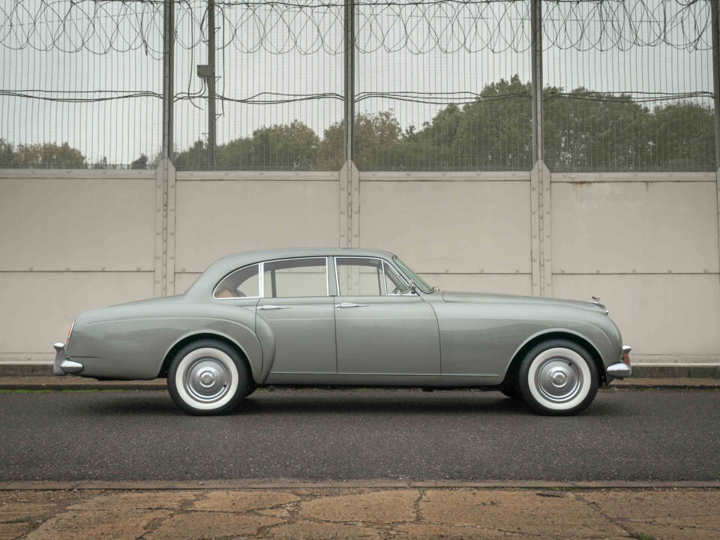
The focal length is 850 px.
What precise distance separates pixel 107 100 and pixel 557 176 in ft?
21.0

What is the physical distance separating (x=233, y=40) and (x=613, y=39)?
539 centimetres

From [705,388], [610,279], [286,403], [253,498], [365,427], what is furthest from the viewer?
[610,279]

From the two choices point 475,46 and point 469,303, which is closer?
point 469,303

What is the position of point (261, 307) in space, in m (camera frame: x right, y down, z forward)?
(-0.85, 0.33, 7.32)

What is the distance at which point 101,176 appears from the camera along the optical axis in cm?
1175

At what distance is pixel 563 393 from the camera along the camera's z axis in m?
7.18

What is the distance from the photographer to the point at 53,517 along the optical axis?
3.92 metres

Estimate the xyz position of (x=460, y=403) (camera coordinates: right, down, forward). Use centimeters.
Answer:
(99, 131, 834)

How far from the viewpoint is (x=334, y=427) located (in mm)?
6660

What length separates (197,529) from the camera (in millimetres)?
3721

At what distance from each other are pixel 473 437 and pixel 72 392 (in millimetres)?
5117

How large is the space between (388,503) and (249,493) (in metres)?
0.74

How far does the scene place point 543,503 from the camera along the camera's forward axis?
4.17m

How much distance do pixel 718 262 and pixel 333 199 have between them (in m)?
5.32

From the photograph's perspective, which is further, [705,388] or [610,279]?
[610,279]

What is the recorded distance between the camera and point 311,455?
546 centimetres

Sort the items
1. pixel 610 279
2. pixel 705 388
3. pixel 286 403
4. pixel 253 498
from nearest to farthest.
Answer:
pixel 253 498
pixel 286 403
pixel 705 388
pixel 610 279

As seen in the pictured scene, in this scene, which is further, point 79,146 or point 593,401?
point 79,146

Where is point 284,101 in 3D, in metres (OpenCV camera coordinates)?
(-1.06, -2.38, 11.98)

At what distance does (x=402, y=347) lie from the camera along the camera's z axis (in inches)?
283

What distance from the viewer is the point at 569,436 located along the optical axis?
6172 mm

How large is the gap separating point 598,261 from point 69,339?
285 inches
